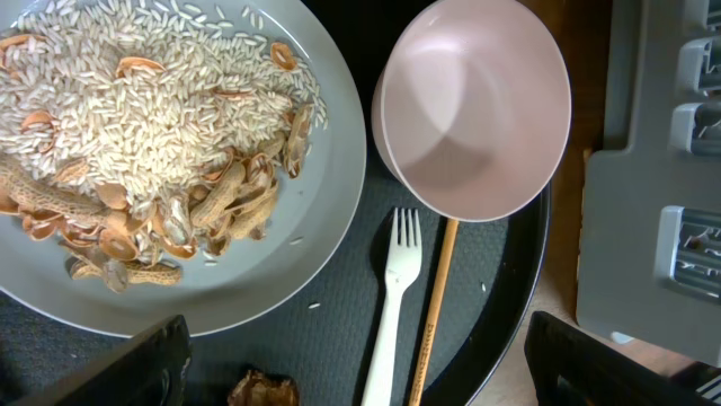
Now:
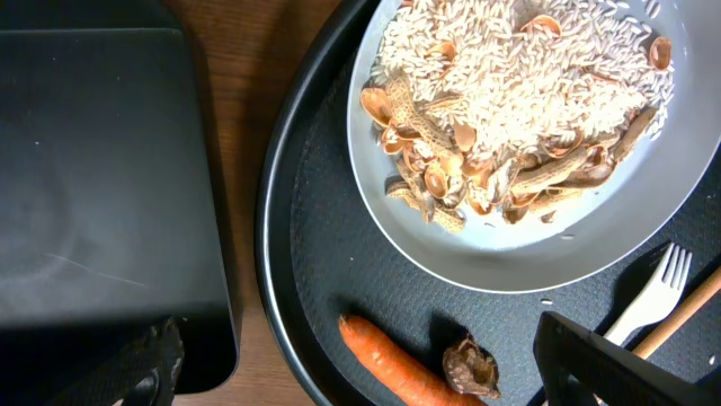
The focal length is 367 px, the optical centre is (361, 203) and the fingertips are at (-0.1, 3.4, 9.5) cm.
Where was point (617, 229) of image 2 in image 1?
[331, 217]
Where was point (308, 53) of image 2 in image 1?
out of view
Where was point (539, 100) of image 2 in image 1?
[171, 136]
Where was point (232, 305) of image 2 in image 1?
out of view
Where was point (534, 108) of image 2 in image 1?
[171, 144]
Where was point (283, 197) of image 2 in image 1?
out of view
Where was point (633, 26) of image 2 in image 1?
[246, 39]
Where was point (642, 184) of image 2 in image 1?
[335, 169]
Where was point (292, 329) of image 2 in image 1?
out of view
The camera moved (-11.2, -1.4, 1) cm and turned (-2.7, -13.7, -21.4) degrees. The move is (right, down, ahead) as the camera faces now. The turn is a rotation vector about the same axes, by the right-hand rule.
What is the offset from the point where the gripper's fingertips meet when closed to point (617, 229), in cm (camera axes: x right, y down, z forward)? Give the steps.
Match in image 1: (331, 217)
Lens distortion: small
With the camera's turn undone = (331, 217) rotated by (2.7, 13.7, 21.4) degrees = (417, 204)
Disparity in x = 417 - 617 = -200 px
Pixels from centre = 417 - 361 = 56 px
Depth = (focal length · move right - pixels from centre · move ahead) / disparity = (367 · (-11.2) - 56 · 1) / (-200) = (-4110.4 - 56) / (-200) = -4166.4 / (-200) = 20.8 cm
Right of the camera ≈ 14.7 cm
Down from the camera ≈ 1.5 cm
Offset = (right, down, depth) - fingertips = (14.7, 1.5, 20.8) - (-0.1, 3.4, 9.5) = (14.8, -1.9, 11.3) cm
Between the fingers? no
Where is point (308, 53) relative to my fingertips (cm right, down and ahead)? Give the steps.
Match in image 1: out of view, so can't triangulate
Depth by eye ≈ 16.5 cm
Right of the camera = (x - centre x) · depth / focal length = (308 - 361) · 16.5 / 367 = -2.4 cm
Down from the camera = (y - centre y) · depth / focal length = (53 - 203) · 16.5 / 367 = -6.7 cm
Offset = (right, down, depth) - fingertips = (-2.4, -6.7, 16.5) - (-0.1, 3.4, 9.5) = (-2.3, -10.1, 7.0) cm
Between the fingers? no
